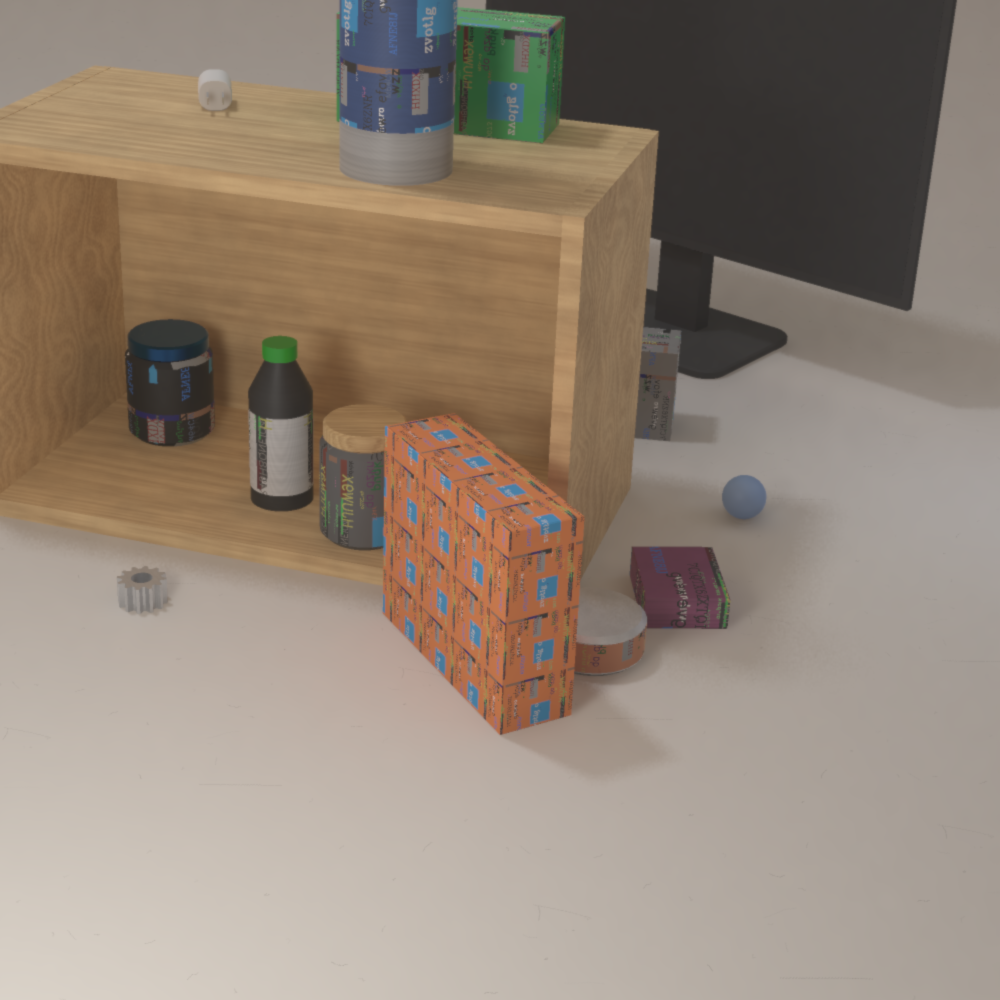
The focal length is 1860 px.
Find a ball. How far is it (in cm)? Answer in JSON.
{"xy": [744, 497], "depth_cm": 164.8}
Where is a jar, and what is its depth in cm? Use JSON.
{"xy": [354, 475], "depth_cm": 151.9}
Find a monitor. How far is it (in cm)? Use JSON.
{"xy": [766, 143], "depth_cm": 190.5}
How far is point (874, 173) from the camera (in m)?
1.837
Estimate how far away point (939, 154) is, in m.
2.778
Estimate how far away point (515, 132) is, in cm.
152.4
